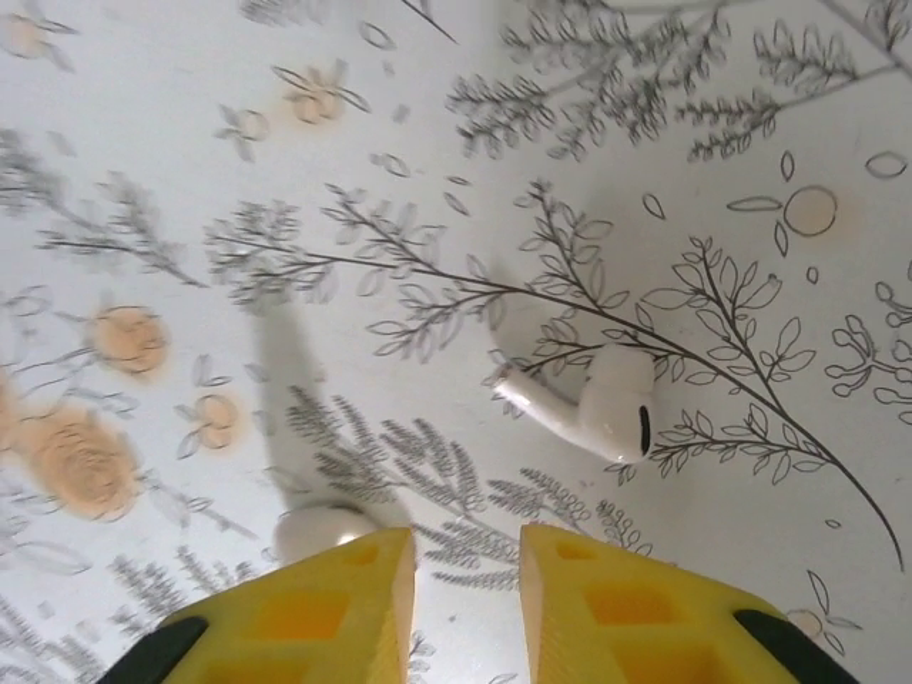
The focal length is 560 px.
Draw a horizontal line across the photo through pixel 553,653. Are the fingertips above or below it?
In the photo, the fingertips are above pixel 553,653.

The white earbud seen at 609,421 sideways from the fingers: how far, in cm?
I'd say 2.7 centimetres to the right.

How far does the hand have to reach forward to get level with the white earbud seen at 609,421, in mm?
19 millimetres forward.

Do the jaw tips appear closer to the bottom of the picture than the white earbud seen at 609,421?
Yes.

